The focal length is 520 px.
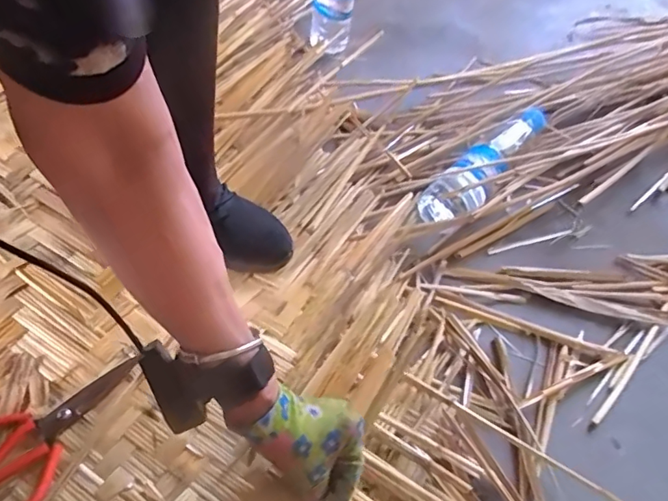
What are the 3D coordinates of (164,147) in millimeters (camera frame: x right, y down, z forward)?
(-96, -56, 298)

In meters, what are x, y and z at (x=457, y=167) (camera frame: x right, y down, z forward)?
(0.152, -0.098, 0.673)

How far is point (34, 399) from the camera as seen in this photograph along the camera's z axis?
1.519 ft

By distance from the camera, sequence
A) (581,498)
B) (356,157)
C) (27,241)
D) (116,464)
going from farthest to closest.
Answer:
(356,157) → (27,241) → (581,498) → (116,464)

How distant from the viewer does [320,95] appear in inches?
31.06

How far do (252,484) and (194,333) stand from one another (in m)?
0.189

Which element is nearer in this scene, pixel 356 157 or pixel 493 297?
pixel 493 297

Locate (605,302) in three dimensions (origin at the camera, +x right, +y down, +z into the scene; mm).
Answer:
(326, 67, 641)

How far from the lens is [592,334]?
61.8 centimetres

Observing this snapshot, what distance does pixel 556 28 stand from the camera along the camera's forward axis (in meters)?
1.039

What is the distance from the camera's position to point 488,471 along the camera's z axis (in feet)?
1.570

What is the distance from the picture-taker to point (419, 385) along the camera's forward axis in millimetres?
513

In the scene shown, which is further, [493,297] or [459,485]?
[493,297]

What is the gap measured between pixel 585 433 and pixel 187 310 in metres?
0.439

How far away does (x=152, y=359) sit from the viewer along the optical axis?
1.243 feet

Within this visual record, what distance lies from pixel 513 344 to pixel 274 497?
0.318 meters

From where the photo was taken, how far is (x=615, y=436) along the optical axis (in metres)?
0.539

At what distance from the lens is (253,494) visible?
17.02 inches

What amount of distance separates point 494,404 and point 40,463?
44.4 cm

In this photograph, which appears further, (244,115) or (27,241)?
(244,115)

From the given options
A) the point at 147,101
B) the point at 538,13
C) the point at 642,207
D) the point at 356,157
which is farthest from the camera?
the point at 538,13

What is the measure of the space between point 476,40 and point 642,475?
778 millimetres

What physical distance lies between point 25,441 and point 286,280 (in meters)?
0.298
